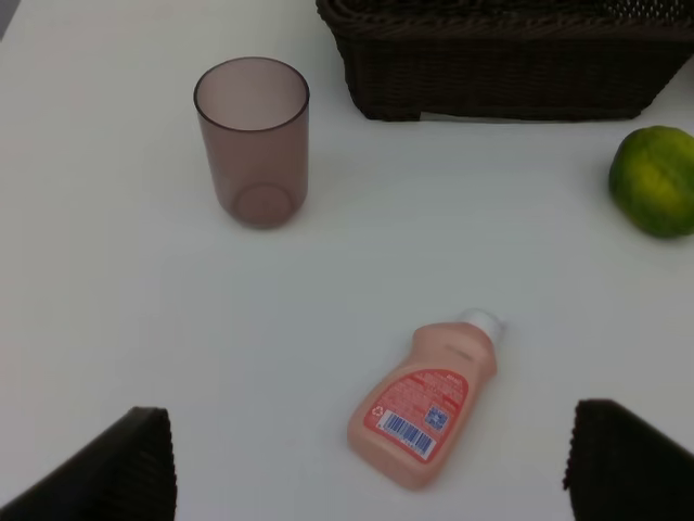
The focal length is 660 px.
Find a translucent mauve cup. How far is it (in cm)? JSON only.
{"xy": [252, 100], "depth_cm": 43.7}
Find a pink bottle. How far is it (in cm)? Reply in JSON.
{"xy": [406, 428], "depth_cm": 35.3}
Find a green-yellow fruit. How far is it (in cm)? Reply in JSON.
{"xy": [652, 173], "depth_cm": 45.0}
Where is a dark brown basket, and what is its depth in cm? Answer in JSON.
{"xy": [562, 60], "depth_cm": 47.3}
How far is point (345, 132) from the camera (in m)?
0.523
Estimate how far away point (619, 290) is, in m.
0.449
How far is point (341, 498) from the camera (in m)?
0.360
